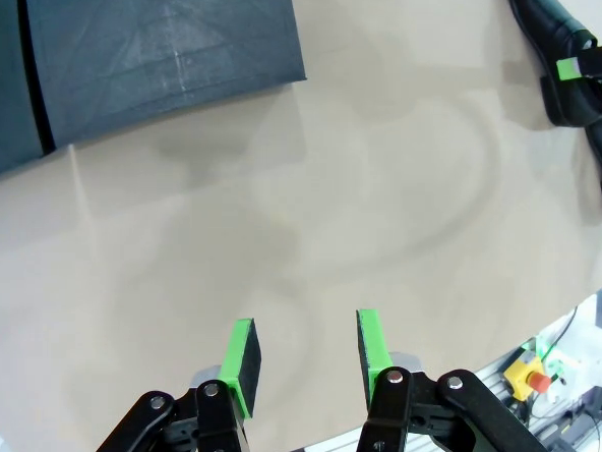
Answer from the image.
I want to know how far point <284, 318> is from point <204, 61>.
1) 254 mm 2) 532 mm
1) 254 mm
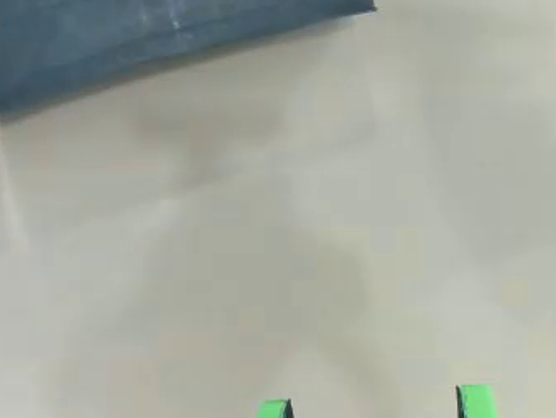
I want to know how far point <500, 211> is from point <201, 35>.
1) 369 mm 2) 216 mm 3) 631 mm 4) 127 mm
2) 216 mm
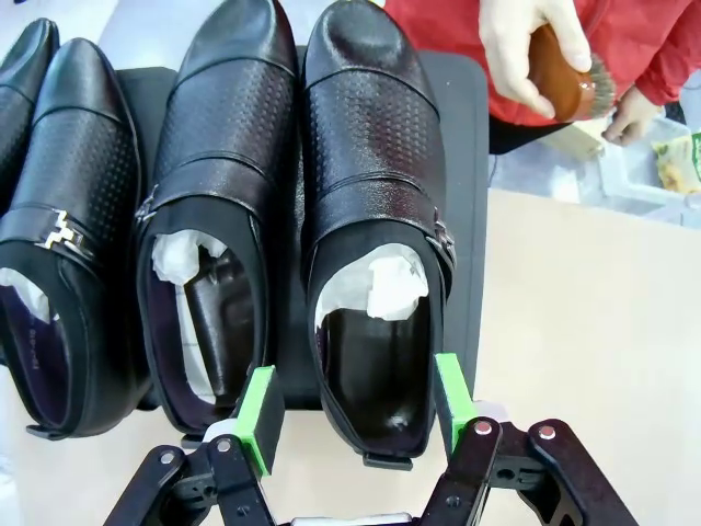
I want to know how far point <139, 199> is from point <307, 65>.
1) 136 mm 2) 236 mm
1) 136 mm
